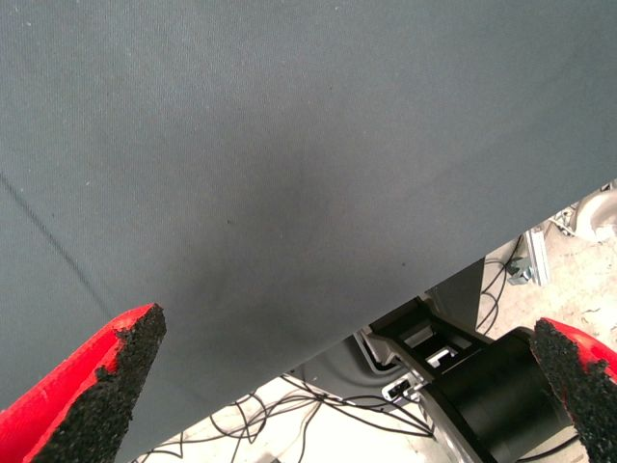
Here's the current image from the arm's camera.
1. Where along the depth axis is the surface at 411,85, counting from the camera?
1) 18.5cm
2) 6.7cm
3) 30.6cm
4) 11.2cm
1
2. Verify: the surface at 118,83 has smaller depth from the camera than the surface at 307,171.
1) Yes
2) No
1
3. Based on this photo, what's the distance between the surface at 569,267 and the surface at 411,85?
1) 78.7cm
2) 151.9cm
3) 293.4cm
2
4. the depth at the surface at 57,343?
1) 8.8cm
2) 17.4cm
2
5. What's the range from the camera to the surface at 569,267?
1) 61.2cm
2) 139.0cm
3) 209.4cm
4) 92.3cm
2
6. Give the depth of the surface at 25,391 relative to the camera.
1) 17.7cm
2) 3.5cm
3) 10.3cm
4) 6.0cm
1
7. Work out how far the surface at 25,391 is from the surface at 307,171.
1) 11.9cm
2) 17.1cm
3) 8.3cm
4) 24.5cm
2
8. Estimate the true distance between the surface at 594,311 and the surface at 118,83.
1) 183.2cm
2) 58.2cm
3) 32.8cm
4) 103.3cm
1
